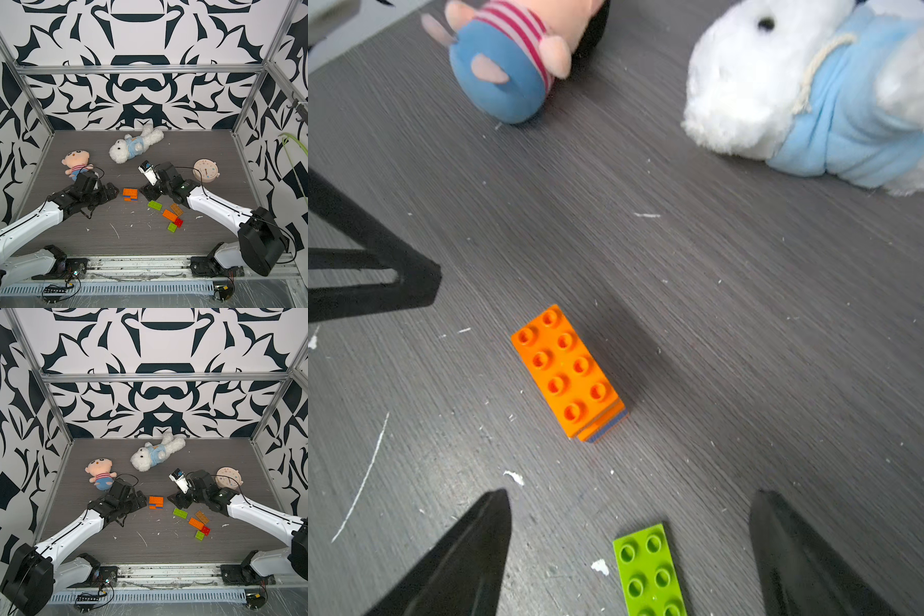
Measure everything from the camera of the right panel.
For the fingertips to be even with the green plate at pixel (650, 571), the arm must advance 0.05 m.
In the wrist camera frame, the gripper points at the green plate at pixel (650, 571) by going down.
